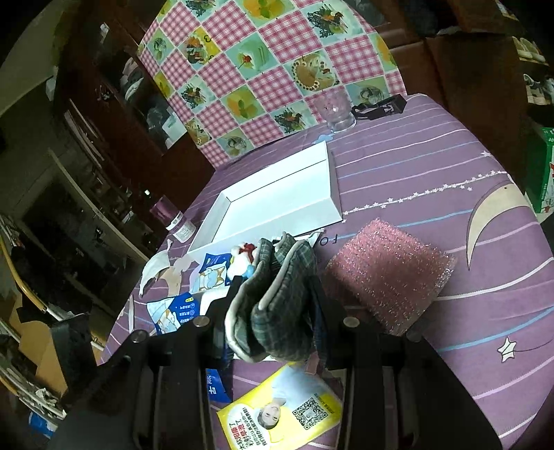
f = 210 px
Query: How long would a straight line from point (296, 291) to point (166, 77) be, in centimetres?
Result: 82.3 centimetres
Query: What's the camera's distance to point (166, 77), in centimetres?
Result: 54.1 centimetres
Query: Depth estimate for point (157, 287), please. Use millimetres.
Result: 436 millimetres
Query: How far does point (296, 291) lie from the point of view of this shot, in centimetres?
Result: 9.1 centimetres
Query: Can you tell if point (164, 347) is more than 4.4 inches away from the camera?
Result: no
